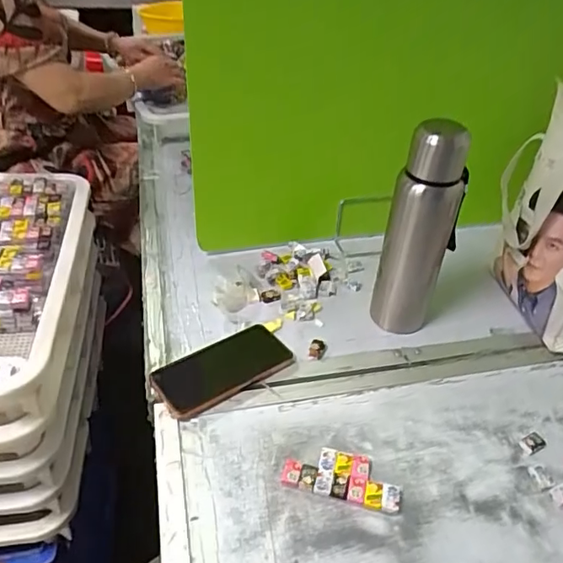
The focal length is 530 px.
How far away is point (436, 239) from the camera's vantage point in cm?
63.8

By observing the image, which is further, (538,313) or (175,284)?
(175,284)

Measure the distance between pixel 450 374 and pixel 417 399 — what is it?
68 mm

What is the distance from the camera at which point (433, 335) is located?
28.26 inches

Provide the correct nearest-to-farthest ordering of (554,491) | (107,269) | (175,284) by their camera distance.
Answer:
(554,491) < (175,284) < (107,269)

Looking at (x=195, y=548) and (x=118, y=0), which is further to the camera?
(x=118, y=0)

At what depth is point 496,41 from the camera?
2.180 ft

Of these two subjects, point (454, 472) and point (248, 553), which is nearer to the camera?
point (248, 553)

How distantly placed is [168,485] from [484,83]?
65.2cm

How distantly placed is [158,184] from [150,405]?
535 mm

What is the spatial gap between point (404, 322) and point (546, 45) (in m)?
0.417

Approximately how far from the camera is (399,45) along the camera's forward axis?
580 mm

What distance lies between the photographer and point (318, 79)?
64.0 cm

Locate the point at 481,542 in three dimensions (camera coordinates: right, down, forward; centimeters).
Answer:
(18.9, 24.7, 50.2)

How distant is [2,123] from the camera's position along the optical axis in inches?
39.79

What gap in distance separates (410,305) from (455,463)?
0.703ft

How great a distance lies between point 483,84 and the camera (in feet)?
2.412

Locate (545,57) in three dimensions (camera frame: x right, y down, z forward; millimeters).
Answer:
(363, -307, 730)

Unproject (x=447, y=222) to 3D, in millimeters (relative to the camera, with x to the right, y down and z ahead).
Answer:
(194, -69, 617)

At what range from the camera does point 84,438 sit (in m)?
0.794

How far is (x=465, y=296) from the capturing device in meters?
0.791

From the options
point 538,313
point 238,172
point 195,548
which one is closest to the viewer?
point 195,548

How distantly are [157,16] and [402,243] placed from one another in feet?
3.484
